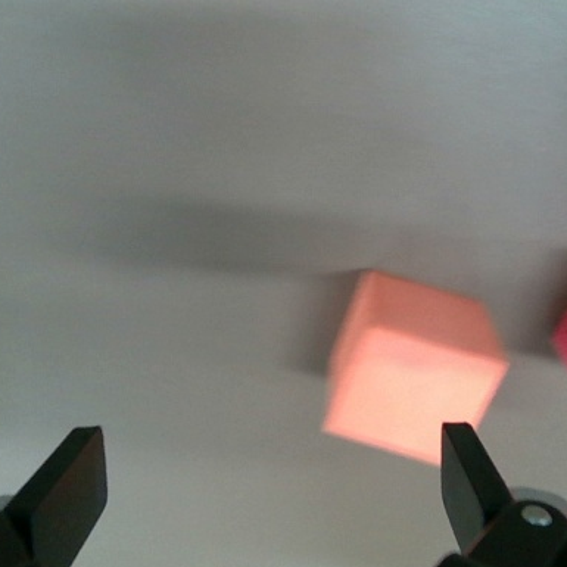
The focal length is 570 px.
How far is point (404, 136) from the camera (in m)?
0.270
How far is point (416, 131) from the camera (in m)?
0.269
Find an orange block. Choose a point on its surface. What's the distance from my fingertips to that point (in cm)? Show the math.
Where the fingertips would meet: pixel (274, 433), depth ≈ 16.4 cm
Orange block: pixel (417, 360), depth ≈ 25.1 cm
Forward = object depth − fingertip depth = 25.1 − 16.4 = 8.7 cm
Right of the fingertips ≈ 5.7 cm
Down from the fingertips ≈ -0.1 cm
Total distance = √(forward² + right² + down²) = √(8.7² + 5.7² + (-0.1)²) = 10.4 cm
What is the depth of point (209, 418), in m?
0.341
